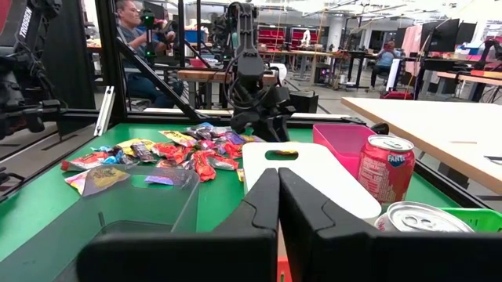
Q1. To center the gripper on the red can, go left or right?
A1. right

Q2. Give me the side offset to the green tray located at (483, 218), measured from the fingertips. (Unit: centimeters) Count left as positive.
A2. -27.7

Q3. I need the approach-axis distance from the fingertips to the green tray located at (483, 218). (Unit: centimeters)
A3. 16.2

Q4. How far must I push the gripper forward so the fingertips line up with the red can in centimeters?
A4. 18.8

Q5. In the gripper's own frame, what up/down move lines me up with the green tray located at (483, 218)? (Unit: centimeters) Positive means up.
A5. -14.3

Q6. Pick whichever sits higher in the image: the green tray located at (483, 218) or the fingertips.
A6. the fingertips

